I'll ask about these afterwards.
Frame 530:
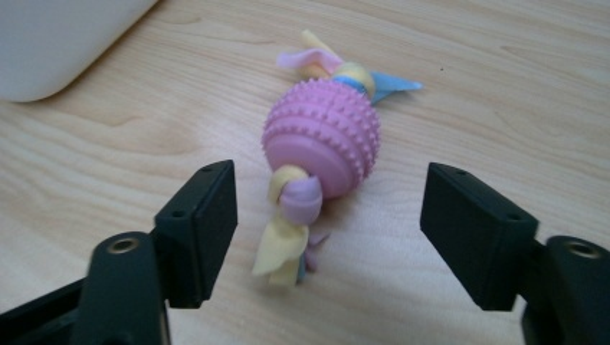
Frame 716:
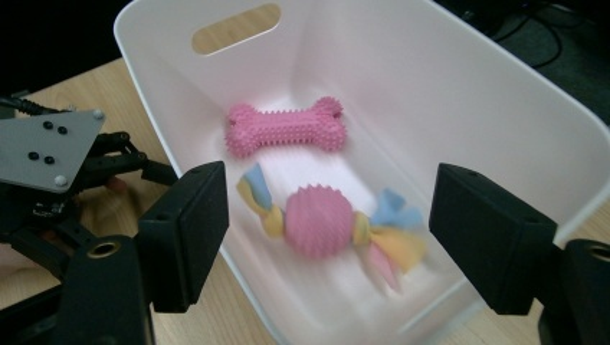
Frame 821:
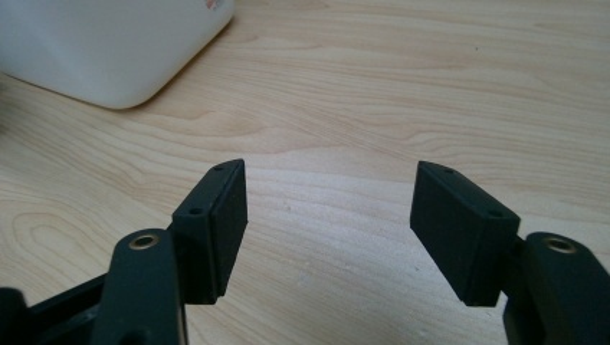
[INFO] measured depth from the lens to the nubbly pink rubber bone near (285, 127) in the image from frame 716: 11.7 in.
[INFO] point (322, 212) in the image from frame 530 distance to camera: 6.7 in.
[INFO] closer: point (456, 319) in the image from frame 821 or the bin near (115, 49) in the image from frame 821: Point (456, 319) in the image from frame 821.
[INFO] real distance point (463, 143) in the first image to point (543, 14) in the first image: 5.7 in.
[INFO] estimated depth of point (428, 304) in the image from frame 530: 5.9 in.
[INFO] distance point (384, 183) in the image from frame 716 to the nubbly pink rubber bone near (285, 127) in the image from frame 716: 4.2 in.
